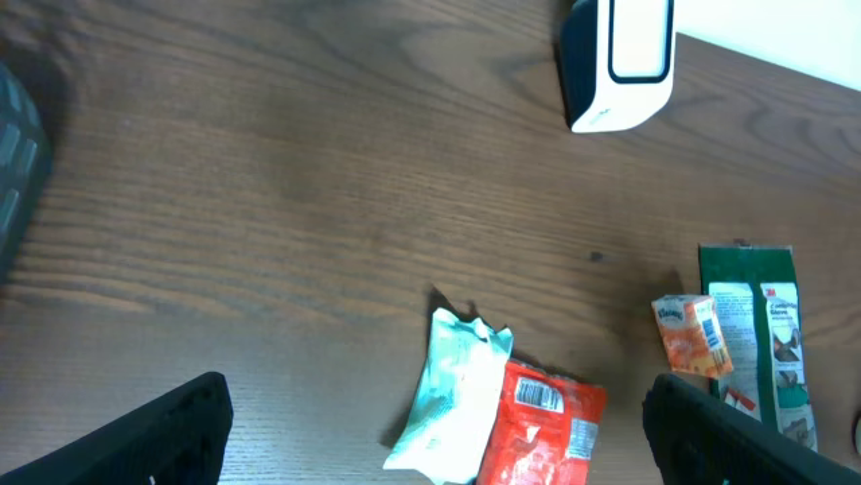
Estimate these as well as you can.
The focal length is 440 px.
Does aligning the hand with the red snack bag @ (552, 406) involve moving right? yes
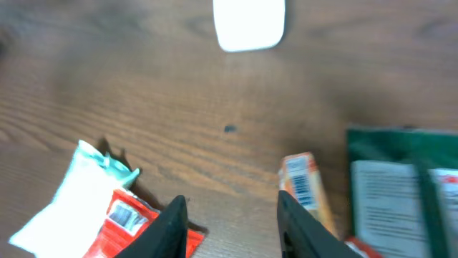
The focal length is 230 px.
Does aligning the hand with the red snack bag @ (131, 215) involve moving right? no
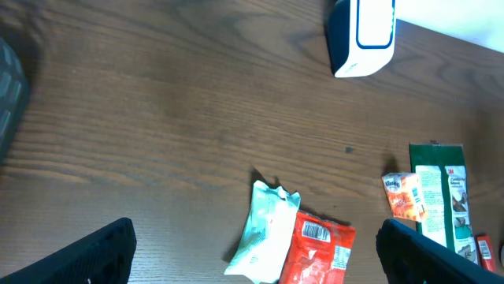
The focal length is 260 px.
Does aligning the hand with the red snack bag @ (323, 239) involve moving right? yes
